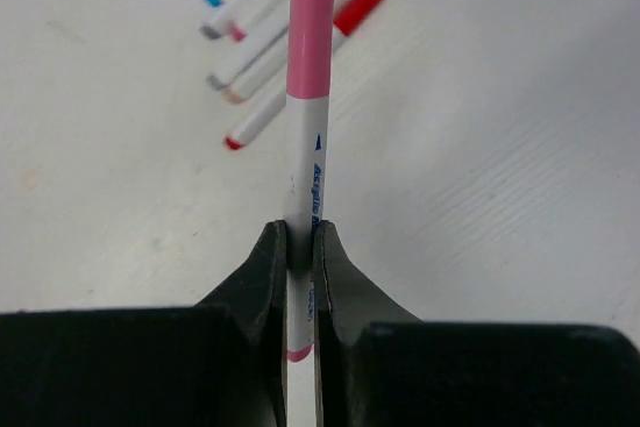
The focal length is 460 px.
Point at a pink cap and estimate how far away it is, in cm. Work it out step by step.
Position in the image: (310, 38)
Edge pixels: (289, 40), (331, 42)
Span in the image = √((331 − 289)² + (42 − 40)²) = 42 px
Real span ≈ 1.1 cm
Distance from the camera = focal length × real span ÷ span in the image = 460 × 1.1 ÷ 42 = 12.0 cm
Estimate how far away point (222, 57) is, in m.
0.275
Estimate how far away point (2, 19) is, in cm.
30.4
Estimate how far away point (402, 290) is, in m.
0.267
